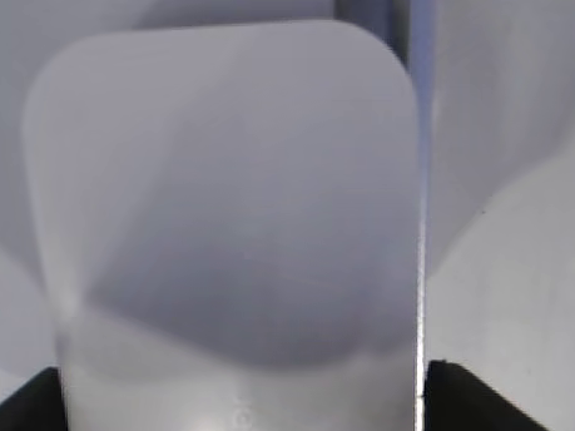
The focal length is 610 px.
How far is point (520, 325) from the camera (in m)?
0.161
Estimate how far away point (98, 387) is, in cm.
10.7
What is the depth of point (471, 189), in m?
0.147
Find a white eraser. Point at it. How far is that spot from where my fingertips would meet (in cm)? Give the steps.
Where the fingertips would meet: at (248, 403), depth ~ 12.1 cm
White eraser: at (228, 285), depth ~ 10.3 cm
Ahead = object depth - fingertip depth = 10.3 - 12.1 = -1.8 cm
Right of the fingertips ~ -0.3 cm
Down from the fingertips ~ -2.4 cm
Distance = sqrt(ahead**2 + right**2 + down**2) = sqrt((-1.8)**2 + (-0.3)**2 + (-2.4)**2) = 3.0 cm
